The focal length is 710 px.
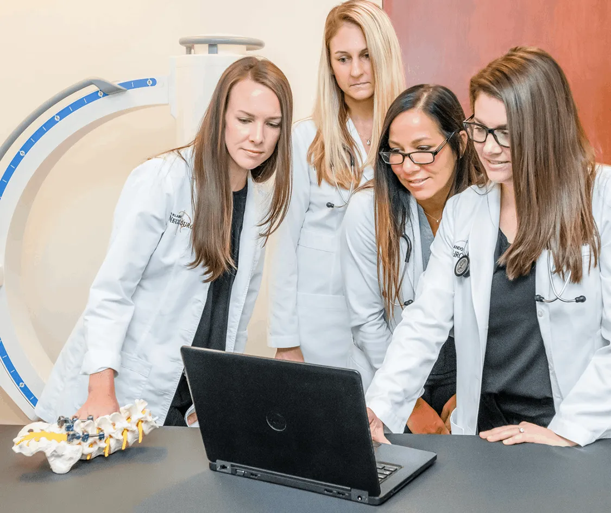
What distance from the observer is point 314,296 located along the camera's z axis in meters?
2.23

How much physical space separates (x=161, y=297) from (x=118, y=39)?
5.54ft

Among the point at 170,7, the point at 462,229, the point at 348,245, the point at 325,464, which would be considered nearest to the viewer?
the point at 325,464

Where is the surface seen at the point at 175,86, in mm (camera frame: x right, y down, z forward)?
(-409, -533, 2240)

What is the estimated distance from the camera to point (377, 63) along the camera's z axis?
2070 mm

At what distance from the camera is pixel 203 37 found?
2203 mm

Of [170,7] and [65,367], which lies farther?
[170,7]

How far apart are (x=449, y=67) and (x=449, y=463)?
2.03 meters

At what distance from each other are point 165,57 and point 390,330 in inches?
65.5

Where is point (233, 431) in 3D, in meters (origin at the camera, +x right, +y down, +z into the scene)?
(-0.12, 0.29, 1.17)

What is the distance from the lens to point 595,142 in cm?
281

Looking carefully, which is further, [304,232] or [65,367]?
[304,232]

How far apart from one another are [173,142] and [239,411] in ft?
7.00

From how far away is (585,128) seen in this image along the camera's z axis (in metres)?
2.80

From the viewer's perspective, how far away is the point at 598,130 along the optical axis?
2.79 meters

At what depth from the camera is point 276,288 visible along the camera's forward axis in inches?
88.4

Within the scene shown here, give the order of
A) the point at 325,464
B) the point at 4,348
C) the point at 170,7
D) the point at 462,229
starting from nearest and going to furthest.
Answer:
the point at 325,464
the point at 462,229
the point at 4,348
the point at 170,7

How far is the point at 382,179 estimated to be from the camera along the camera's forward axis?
1.93 metres

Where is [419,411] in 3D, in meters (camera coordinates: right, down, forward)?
(0.30, 0.41, 1.88)

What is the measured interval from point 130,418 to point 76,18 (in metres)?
2.24

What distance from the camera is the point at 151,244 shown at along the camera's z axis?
1676mm

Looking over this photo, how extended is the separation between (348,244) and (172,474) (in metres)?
0.98
